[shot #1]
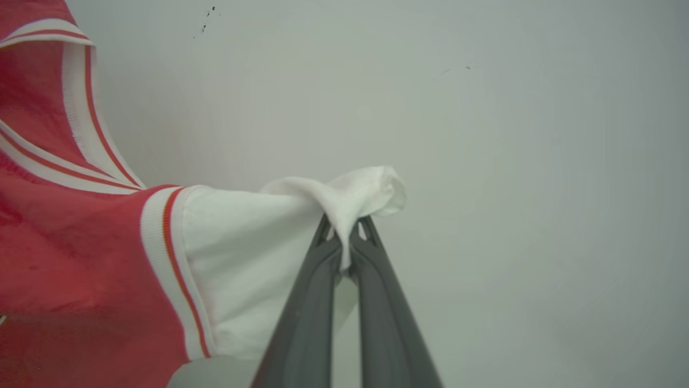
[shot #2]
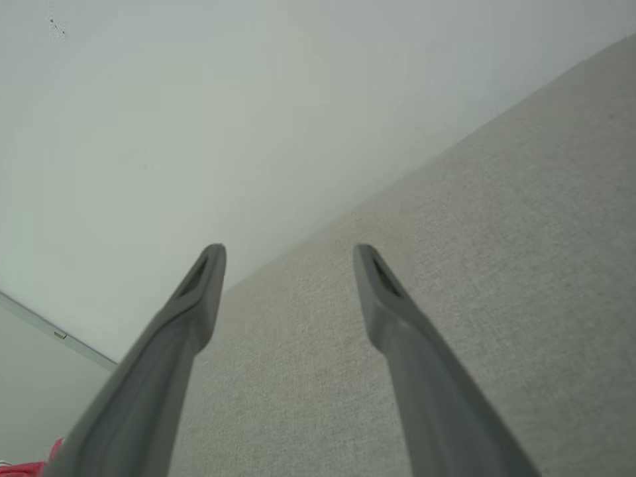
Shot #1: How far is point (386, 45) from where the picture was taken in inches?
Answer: Approximately 13.1 in.
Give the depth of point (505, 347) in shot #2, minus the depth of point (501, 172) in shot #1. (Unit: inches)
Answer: -5.6 in.
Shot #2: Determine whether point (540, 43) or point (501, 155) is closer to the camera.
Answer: Point (501, 155).
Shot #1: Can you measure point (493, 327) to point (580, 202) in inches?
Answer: Approximately 8.5 in.
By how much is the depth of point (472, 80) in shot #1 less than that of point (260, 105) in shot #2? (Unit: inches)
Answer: 9.3 in.
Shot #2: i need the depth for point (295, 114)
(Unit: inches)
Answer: Approximately 22.6 in.
